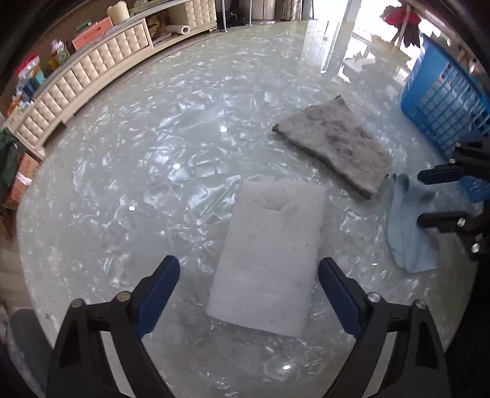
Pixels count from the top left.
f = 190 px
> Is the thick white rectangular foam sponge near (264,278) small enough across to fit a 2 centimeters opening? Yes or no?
no
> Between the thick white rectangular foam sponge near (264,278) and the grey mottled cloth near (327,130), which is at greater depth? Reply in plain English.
The grey mottled cloth is further.
